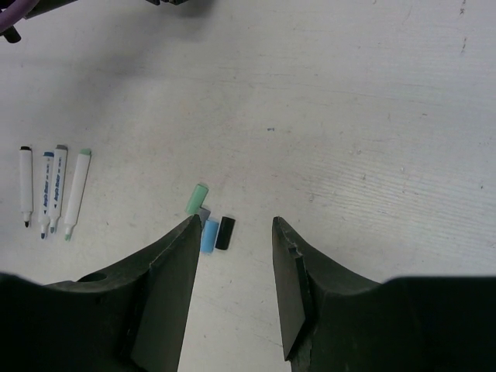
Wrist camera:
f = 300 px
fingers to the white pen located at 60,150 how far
I estimate 13.3 inches.
